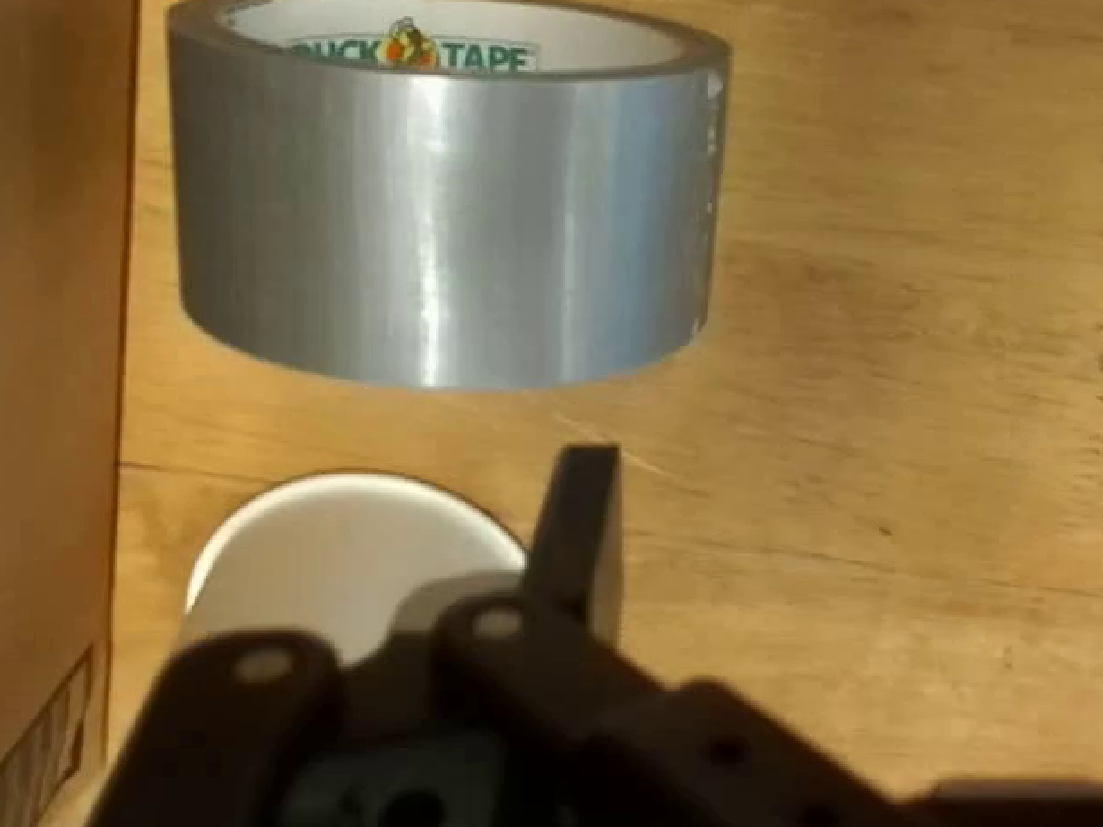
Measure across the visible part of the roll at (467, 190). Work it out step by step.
True size ~ 8.3 cm
Endpoints: (174, 176), (715, 202)
Apparent size = sqrt((715 - 174)**2 + (202 - 176)**2) = 542 px
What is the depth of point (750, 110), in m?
0.272
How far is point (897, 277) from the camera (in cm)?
28.4
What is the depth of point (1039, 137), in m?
0.272
